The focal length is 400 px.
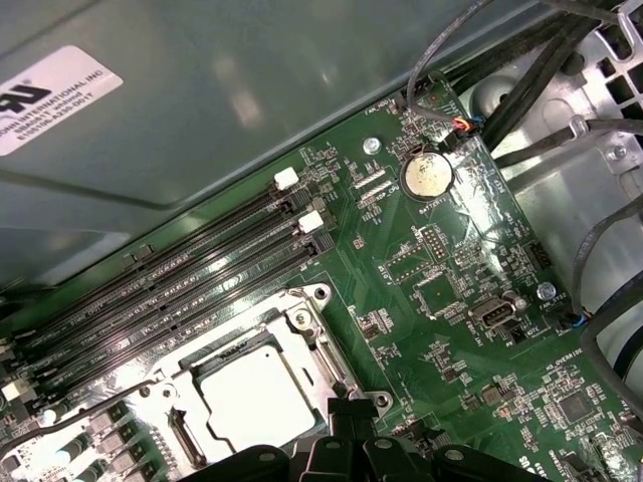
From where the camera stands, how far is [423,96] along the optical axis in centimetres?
17.7

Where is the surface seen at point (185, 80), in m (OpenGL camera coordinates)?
(-0.031, 0.038, -0.091)

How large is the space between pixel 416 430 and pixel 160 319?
0.126m

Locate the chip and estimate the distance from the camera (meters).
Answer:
(257, 398), 0.173 meters

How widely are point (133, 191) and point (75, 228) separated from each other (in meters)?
0.025

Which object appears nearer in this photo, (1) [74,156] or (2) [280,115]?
(1) [74,156]

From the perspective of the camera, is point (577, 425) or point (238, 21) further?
point (577, 425)

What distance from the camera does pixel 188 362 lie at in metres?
0.181

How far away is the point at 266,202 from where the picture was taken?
17.5 centimetres

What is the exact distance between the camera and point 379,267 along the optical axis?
7.03 inches

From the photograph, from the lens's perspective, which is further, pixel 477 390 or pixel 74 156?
pixel 477 390

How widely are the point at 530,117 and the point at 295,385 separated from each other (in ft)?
0.553

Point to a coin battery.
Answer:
[425,173]

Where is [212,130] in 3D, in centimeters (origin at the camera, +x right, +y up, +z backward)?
(-3.3, 3.6, -12.3)

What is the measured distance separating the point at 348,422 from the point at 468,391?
74 mm

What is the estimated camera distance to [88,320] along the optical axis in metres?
0.183

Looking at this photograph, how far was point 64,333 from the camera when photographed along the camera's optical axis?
18.4cm

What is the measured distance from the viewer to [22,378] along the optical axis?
0.170m

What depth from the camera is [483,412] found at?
17.8 cm
